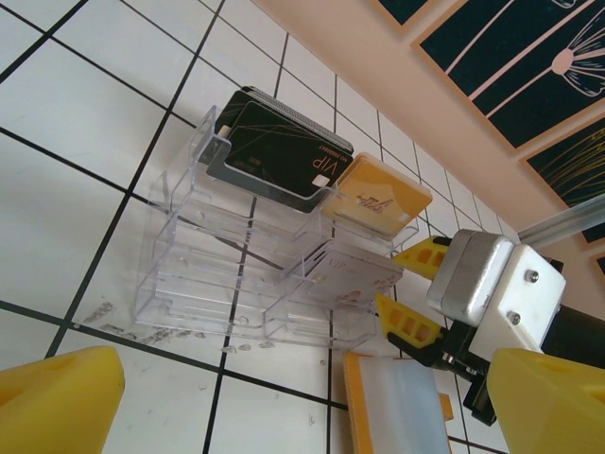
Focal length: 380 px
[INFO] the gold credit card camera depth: 11.3 inches
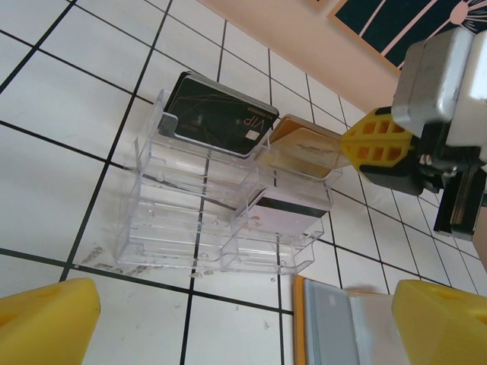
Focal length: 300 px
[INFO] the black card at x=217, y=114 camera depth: 9.3 inches
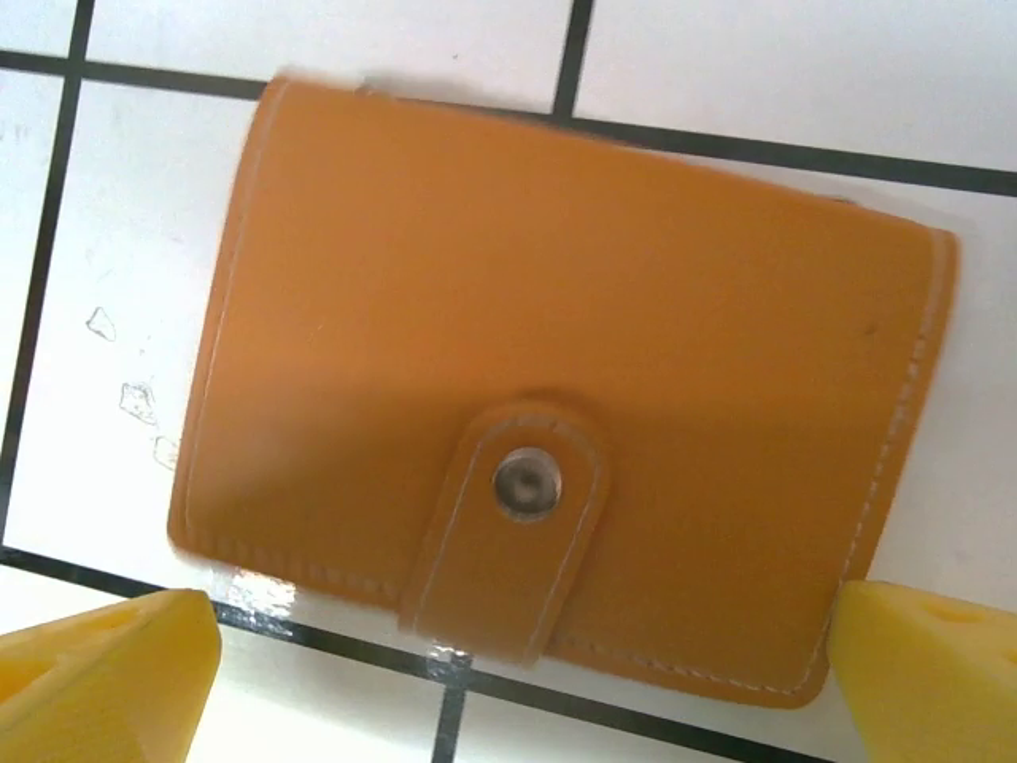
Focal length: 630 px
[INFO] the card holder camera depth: 3.5 inches
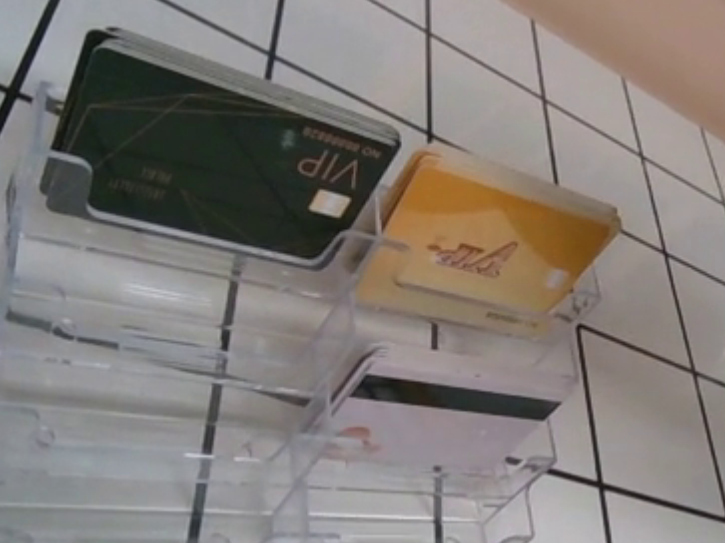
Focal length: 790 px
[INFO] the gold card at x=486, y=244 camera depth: 10.8 inches
